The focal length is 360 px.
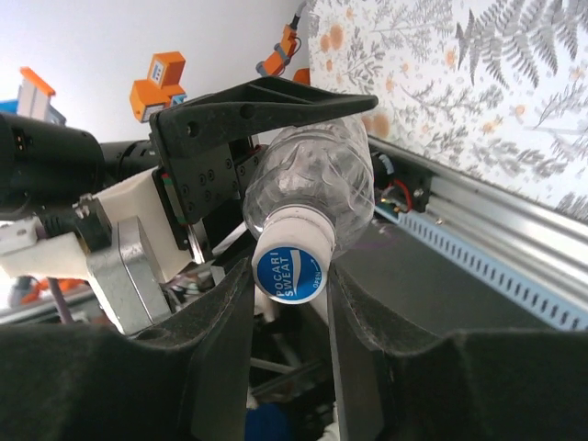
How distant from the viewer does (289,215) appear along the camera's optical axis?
145 mm

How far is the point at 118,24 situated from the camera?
616mm

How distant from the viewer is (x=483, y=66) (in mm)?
394

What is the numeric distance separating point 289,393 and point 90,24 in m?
3.04

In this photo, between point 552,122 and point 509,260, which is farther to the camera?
point 509,260

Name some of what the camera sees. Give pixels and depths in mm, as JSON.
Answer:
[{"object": "white bottle cap", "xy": [292, 262], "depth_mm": 130}]

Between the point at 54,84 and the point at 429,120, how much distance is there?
0.61 meters

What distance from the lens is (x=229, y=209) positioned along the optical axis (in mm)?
231

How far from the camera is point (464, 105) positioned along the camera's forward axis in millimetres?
429

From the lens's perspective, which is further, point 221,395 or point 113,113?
point 113,113

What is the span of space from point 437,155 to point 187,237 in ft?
1.30

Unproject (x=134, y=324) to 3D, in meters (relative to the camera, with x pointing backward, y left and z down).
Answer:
(-0.158, 0.071, 0.047)

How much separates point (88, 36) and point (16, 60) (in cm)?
11.6

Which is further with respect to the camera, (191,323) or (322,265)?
(322,265)

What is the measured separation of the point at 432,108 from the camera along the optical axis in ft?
1.56

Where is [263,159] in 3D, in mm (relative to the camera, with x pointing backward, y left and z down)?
(-195, 18, -32)

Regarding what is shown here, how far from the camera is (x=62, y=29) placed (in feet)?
1.92

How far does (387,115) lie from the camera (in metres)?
0.56
